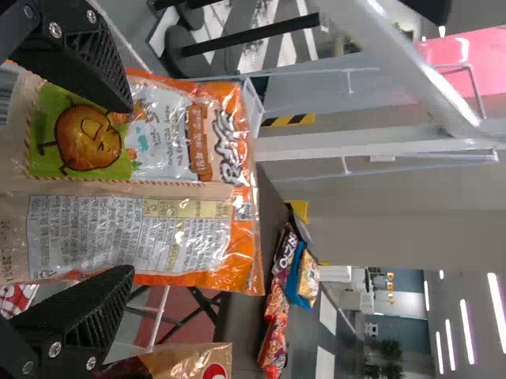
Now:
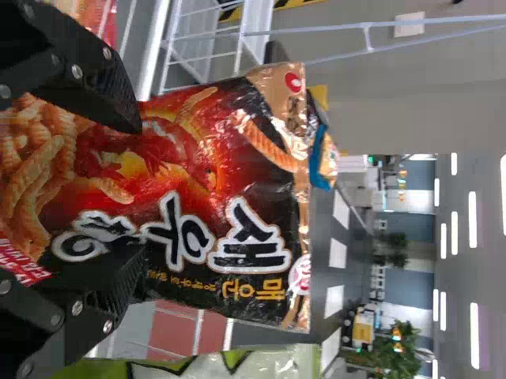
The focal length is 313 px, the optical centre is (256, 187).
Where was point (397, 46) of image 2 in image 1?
[372, 172]
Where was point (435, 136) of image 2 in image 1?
[416, 254]
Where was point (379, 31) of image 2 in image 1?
[356, 159]
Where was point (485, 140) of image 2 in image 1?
[465, 260]
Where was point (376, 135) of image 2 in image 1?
[358, 249]
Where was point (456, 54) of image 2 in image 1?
[427, 183]
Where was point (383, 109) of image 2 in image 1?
[363, 226]
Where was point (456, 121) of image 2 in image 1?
[435, 241]
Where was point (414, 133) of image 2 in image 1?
[395, 250]
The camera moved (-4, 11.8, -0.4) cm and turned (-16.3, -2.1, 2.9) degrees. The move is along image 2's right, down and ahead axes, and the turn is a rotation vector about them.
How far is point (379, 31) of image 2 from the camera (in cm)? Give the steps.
In image 1: (356, 159)
Lens distortion: small
With the camera's turn undone = (356, 159) rotated by (16.3, 2.1, -2.9) degrees = (373, 57)
Shift in y = 57 − 31 = 26 px
Pixels from centre = 57 − 187 = -130 px
Depth = (focal length × move down − pixels from centre × move ahead) / shift = (313 × 11.8 − (-130) × (-0.4)) / 26 = (3693.4 − 52) / 26 = 3641.4 / 26 = 140.1 cm
